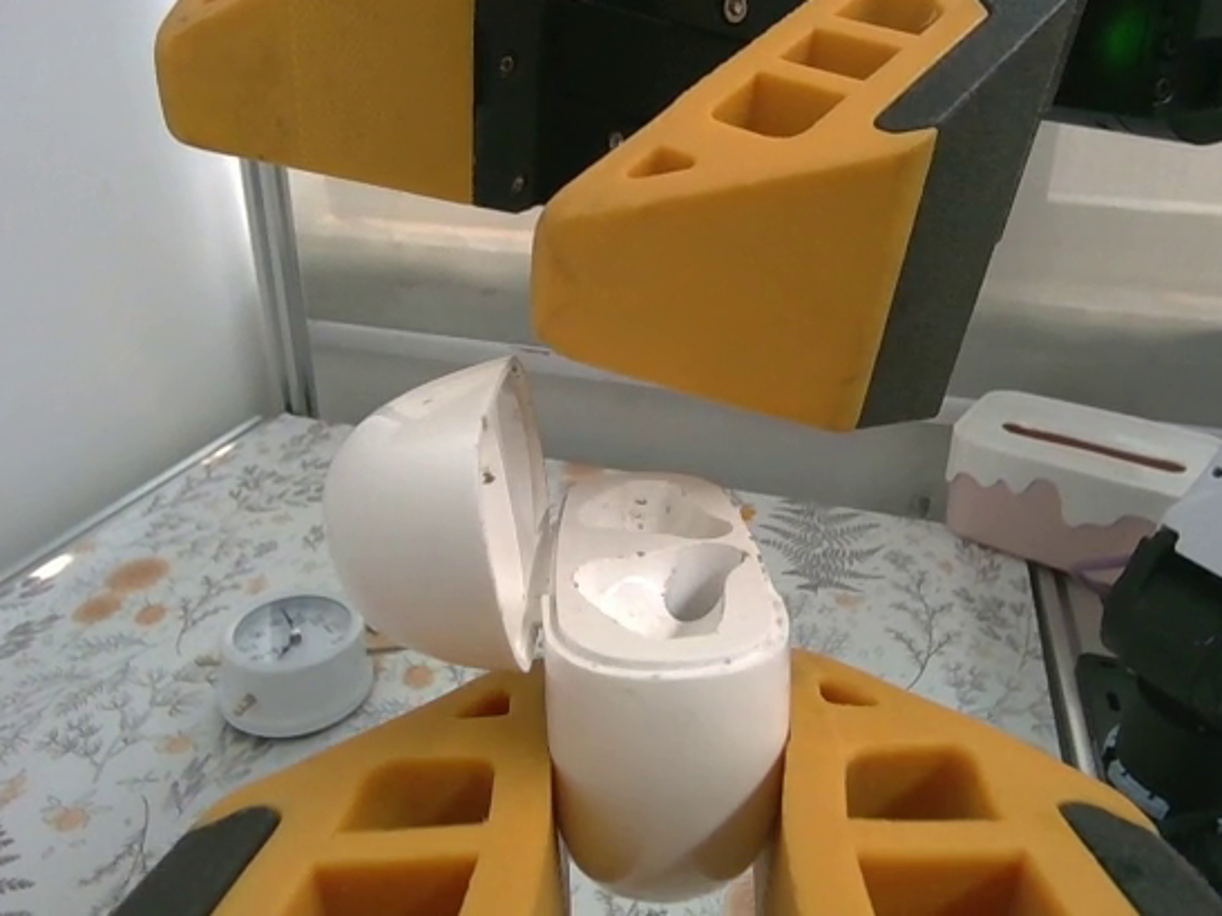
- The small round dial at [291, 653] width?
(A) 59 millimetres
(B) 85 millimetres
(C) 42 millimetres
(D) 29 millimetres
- (B) 85 millimetres
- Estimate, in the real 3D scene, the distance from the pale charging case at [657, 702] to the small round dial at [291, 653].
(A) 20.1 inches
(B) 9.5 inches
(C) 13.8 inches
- (A) 20.1 inches
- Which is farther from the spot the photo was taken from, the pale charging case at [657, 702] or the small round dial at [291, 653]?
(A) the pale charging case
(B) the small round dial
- (B) the small round dial
